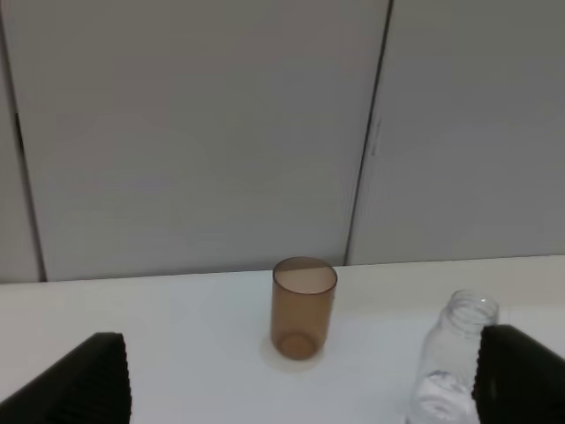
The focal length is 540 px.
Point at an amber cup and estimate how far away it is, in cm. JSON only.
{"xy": [304, 307], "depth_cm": 53.5}
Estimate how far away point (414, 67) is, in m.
0.59
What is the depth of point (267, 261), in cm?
71.7
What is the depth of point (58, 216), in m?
0.62
